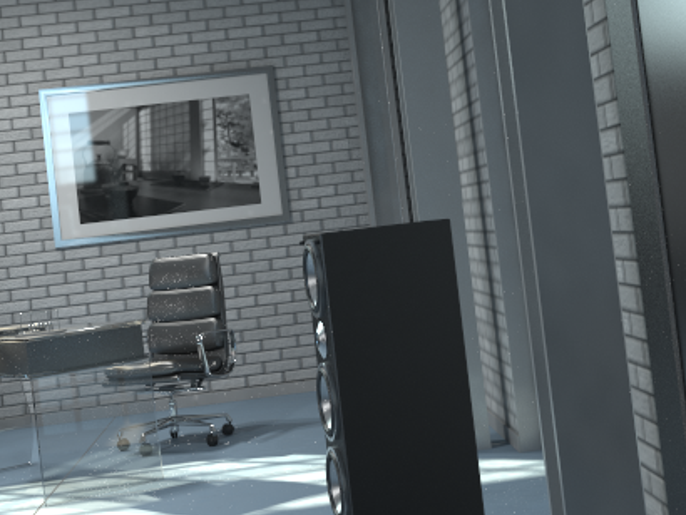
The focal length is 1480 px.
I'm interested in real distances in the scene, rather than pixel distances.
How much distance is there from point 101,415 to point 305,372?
3071mm

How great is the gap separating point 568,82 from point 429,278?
121 cm

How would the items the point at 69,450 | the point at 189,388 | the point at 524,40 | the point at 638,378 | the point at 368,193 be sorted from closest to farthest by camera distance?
the point at 524,40 < the point at 638,378 < the point at 69,450 < the point at 189,388 < the point at 368,193

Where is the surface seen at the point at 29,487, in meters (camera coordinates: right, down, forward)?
(-1.45, 1.06, 7.08)

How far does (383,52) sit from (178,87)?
4.40ft

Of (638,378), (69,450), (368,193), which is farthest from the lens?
(368,193)

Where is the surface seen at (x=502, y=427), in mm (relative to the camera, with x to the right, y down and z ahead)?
(723, 763, 6751)

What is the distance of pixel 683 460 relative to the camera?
1.09 meters

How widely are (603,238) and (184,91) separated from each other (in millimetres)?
6134

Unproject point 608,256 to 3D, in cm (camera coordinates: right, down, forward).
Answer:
(67, 0, 371)

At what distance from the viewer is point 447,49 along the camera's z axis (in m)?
7.14

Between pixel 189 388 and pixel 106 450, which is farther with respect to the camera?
pixel 189 388

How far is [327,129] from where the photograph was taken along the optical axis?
9.59m

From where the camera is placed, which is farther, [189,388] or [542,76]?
[189,388]

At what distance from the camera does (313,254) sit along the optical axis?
2.66m

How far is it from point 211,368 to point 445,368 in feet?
17.1

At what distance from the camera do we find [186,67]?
31.3ft

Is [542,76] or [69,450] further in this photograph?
[69,450]

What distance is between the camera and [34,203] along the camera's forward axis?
374 inches

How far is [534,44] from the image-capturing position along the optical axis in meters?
3.70

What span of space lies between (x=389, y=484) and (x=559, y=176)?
4.25 ft

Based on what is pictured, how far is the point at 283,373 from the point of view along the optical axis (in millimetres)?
9605

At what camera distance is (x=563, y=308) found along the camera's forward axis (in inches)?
146
